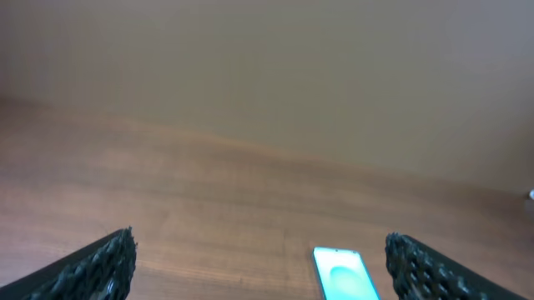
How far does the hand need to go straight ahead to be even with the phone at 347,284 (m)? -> 0.147 m
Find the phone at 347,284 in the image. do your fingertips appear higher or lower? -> higher
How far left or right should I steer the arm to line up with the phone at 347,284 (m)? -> 0.096 m to the right
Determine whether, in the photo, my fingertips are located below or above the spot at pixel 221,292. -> above
